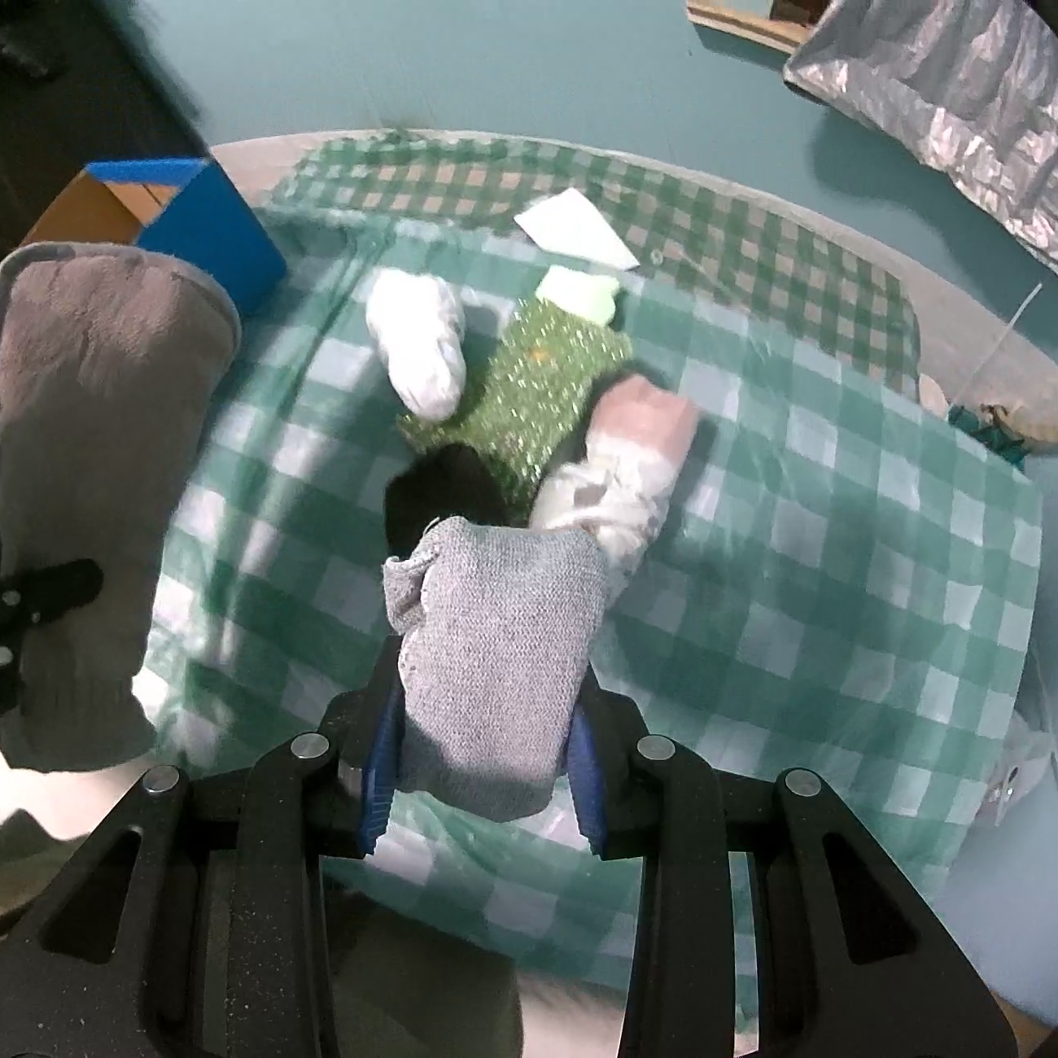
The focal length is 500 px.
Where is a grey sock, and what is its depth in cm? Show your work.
Location: (496, 615)
Edge pixels: (398, 661), (580, 679)
Size in pixels = √((580 - 398)² + (679 - 661)²) = 183 px
Real size ≈ 3.5 cm
Depth = focal length × real size / size in pixels = 500 × 3.5 / 183 = 9.6 cm
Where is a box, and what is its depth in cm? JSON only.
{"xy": [179, 207], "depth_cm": 19.8}
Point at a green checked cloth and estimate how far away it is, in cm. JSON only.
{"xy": [826, 608], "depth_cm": 21.9}
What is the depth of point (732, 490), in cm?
23.9
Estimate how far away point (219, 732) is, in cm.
24.2
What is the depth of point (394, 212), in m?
0.731
